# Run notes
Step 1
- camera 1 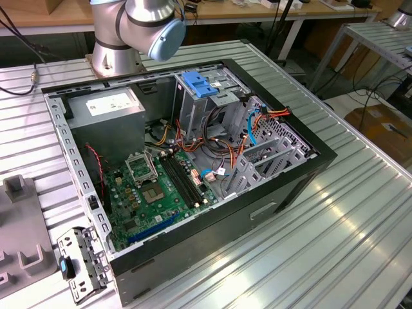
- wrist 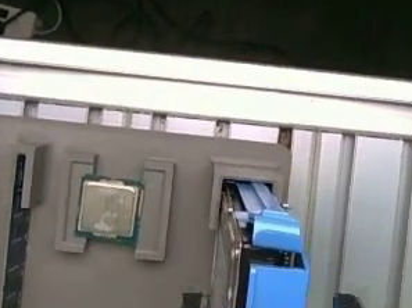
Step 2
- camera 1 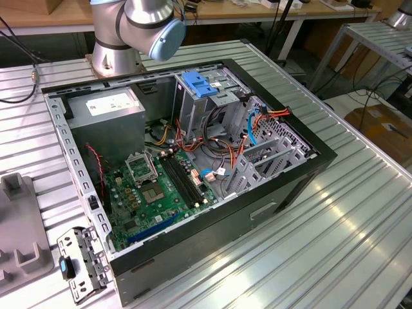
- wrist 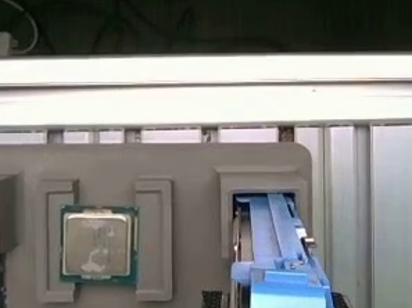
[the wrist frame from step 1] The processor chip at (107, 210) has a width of 1.4 inches.
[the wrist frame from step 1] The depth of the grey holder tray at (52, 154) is 13.0 inches.
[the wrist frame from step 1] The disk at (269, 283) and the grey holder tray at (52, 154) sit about 7.6 inches from each other.
